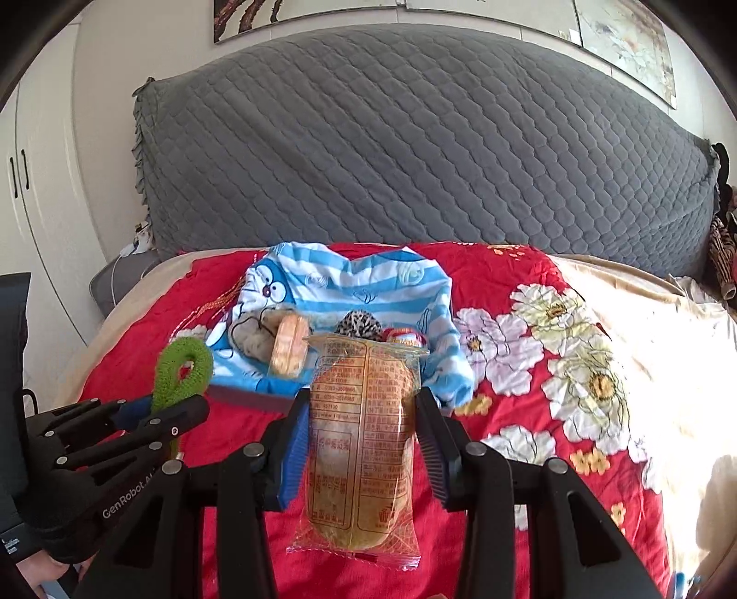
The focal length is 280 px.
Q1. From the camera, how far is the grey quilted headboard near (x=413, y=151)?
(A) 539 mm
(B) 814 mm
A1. (A)

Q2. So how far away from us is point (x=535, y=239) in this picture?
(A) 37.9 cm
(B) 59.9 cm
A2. (B)

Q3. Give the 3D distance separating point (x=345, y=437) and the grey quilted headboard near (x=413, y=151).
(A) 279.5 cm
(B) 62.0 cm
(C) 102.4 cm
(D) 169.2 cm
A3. (B)

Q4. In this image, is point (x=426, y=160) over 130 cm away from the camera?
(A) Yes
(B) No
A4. (B)

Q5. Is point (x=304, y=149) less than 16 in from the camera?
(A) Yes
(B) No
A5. (B)

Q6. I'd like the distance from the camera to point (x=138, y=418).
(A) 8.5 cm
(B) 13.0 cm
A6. (B)

